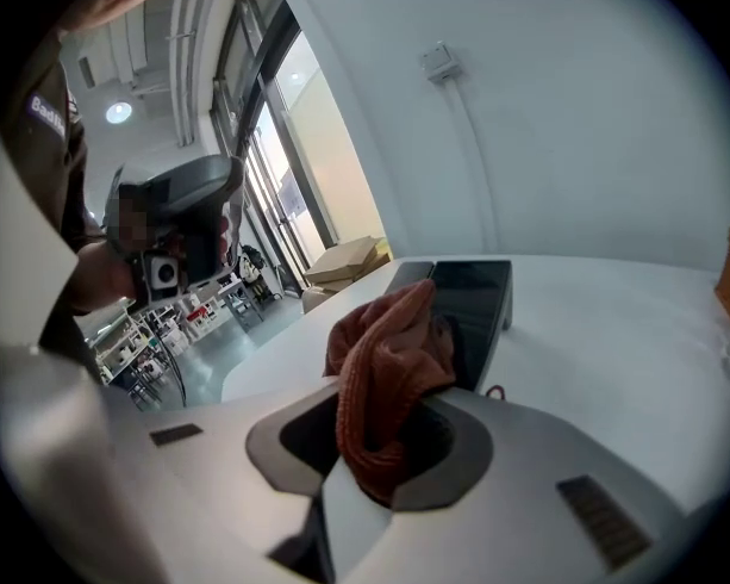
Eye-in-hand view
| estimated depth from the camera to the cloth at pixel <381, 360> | 8.1 centimeters |
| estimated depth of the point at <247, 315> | 286.4 centimeters |
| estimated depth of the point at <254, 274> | 292.5 centimeters |
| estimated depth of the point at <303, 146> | 112.7 centimeters |
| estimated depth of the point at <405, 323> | 9.5 centimeters |
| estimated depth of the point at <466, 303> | 12.7 centimeters |
